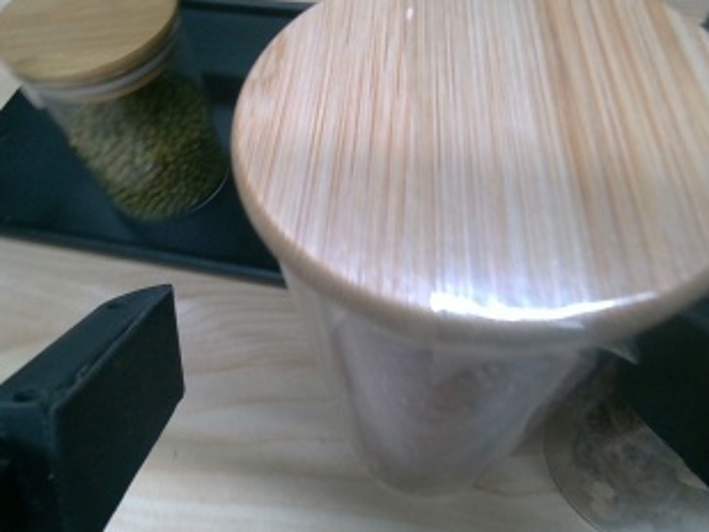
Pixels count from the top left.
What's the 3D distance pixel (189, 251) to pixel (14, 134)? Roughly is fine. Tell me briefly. Around 0.14m.
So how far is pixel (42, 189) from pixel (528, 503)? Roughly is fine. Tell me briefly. About 0.26m.
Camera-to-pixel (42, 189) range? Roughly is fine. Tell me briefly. The camera is 0.25m from pixel (42, 189).
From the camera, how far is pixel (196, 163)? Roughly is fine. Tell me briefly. Roughly 0.23m from the viewpoint.
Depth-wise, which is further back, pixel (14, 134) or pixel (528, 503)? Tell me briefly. I think pixel (14, 134).
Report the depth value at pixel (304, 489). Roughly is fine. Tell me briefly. The camera is 0.18m from pixel (304, 489).
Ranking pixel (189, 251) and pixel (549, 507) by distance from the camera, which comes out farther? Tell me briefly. Pixel (189, 251) is the farther one.
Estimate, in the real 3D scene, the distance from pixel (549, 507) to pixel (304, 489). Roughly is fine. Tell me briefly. It comes to 0.09m.
